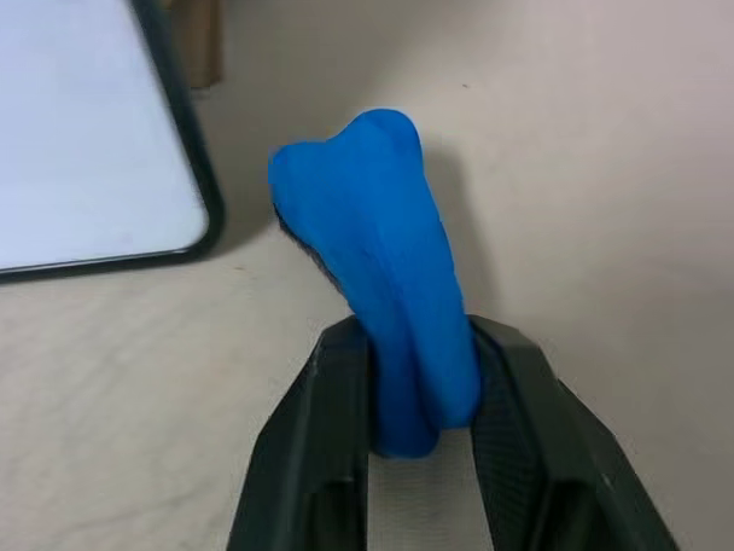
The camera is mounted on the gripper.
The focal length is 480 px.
What's the z-distance of the eraser seen at (x=377, y=255) from the camera in centimeters?
8.9

Depth estimate for the spot at (x=79, y=452), please. In centimeters, please.
9.4

Let me know the depth of the spot at (x=642, y=505). In centimeters, please.
5.9

what is distance of the spot at (x=617, y=453) to the camera
In centimeters, please.
6.5

Need the farther of the spot at (x=184, y=353) and the spot at (x=441, y=367) from the camera.
spot at (x=184, y=353)

Depth check: is the spot at (x=284, y=331) in front of the spot at (x=490, y=99) from the camera's point of view? Yes or no?
yes

